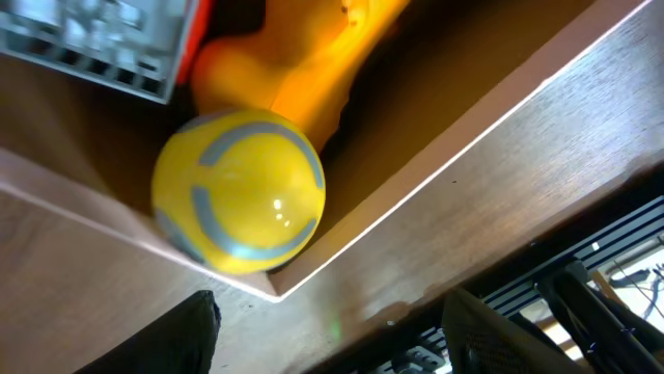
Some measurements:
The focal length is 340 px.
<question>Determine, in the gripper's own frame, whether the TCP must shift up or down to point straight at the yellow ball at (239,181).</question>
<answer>up</answer>
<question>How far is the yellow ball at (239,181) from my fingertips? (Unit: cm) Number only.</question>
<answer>4.4</answer>
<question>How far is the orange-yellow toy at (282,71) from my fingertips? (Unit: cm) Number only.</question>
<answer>8.5</answer>
